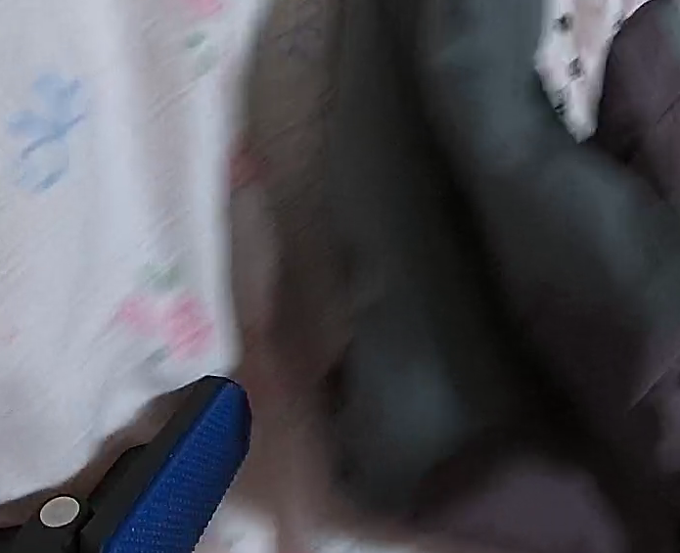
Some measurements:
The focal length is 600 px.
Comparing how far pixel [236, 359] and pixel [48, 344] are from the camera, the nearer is pixel [48, 344].
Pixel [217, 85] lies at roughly 129 mm from the camera.
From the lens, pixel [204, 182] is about 126 mm away.
